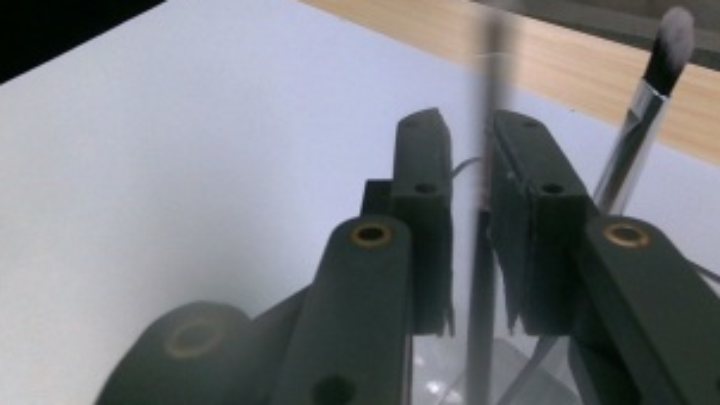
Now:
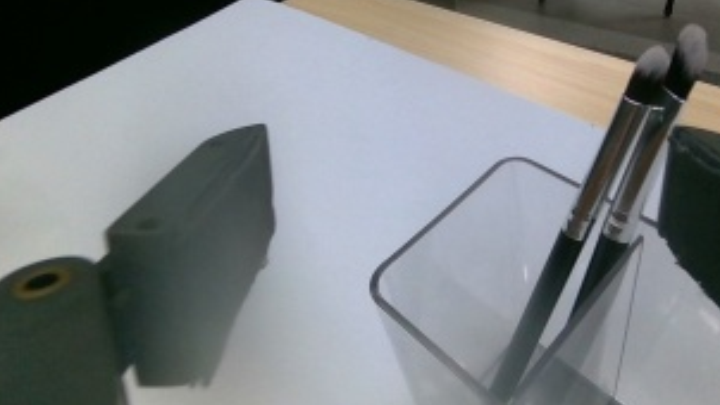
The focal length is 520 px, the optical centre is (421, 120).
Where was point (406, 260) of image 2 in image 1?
hidden
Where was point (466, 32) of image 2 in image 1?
[444, 12]
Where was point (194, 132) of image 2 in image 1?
[156, 122]
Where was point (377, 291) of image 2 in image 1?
hidden
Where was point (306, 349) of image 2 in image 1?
hidden
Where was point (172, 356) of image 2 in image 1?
on the gripper
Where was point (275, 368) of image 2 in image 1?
hidden
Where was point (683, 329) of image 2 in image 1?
hidden
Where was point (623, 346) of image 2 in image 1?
hidden
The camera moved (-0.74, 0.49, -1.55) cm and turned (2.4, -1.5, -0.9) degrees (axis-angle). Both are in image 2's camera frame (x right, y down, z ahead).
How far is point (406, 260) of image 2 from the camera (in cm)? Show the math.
In image 1: hidden, so can't triangulate
Estimated depth ≈ 13.4 cm
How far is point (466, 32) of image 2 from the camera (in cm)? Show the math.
In image 1: (444, 12)
Lens distortion: small
Corrected for the turn = (444, 12) rotated by (-2.4, 1.5, 0.9) degrees = (459, 35)
Parallax in x = 459 - 466 = -7 px, too small to triangulate
Estimated depth ≈ 45.8 cm
